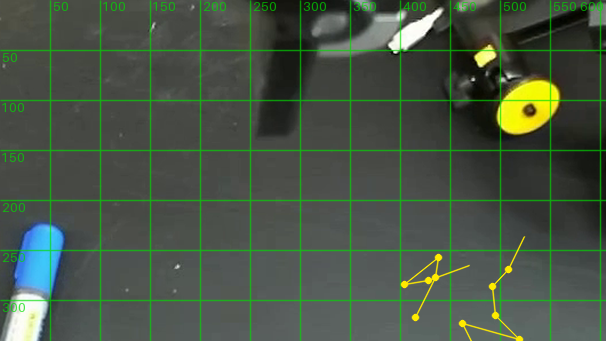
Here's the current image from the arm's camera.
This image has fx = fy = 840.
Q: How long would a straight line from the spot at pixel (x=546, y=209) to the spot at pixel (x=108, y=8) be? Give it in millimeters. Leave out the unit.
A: 281
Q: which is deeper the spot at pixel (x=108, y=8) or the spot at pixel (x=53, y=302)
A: spot at pixel (x=108, y=8)
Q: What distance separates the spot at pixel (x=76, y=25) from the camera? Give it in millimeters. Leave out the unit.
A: 494
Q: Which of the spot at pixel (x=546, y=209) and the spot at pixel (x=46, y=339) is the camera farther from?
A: spot at pixel (x=546, y=209)
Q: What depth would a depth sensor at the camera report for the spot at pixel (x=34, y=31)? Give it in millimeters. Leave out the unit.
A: 486
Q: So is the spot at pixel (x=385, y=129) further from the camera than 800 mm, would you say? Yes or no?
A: no
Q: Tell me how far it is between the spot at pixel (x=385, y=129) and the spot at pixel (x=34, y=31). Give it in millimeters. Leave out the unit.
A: 215
